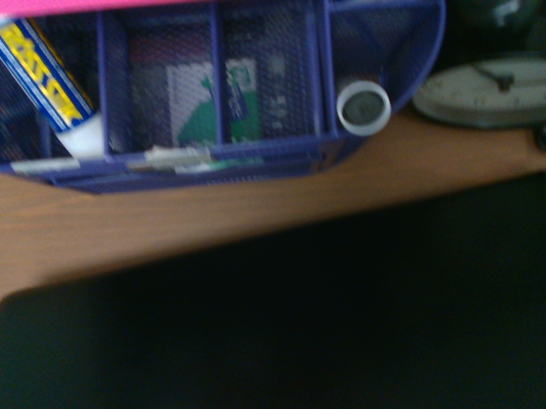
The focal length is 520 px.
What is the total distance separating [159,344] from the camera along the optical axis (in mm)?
257

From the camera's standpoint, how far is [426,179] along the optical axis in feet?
0.92

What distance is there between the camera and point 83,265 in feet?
0.91

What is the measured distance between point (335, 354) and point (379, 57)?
0.475ft

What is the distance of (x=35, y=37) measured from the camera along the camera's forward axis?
0.19m

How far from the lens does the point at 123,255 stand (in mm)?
277

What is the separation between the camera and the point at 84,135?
0.21 meters

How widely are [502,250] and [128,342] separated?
192 mm

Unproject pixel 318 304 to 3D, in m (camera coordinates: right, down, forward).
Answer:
(0.022, 0.053, 0.259)

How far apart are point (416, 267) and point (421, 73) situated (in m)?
0.11

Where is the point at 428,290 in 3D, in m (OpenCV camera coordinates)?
(0.077, 0.046, 0.259)

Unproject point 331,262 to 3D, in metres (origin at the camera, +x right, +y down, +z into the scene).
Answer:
(0.029, 0.032, 0.262)

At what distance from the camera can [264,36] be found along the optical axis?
0.791 ft

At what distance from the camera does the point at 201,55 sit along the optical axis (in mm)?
243

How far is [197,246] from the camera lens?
0.907ft

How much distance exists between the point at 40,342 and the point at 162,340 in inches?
2.40

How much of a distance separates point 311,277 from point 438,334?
0.223 feet

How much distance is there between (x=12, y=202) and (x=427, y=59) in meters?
0.22
